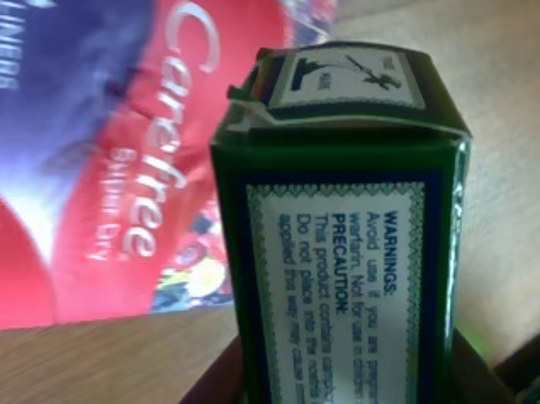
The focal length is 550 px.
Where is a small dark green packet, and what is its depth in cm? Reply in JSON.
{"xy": [342, 140], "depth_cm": 5.8}
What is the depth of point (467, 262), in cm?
36.1
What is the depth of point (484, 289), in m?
0.39
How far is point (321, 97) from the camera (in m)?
0.07
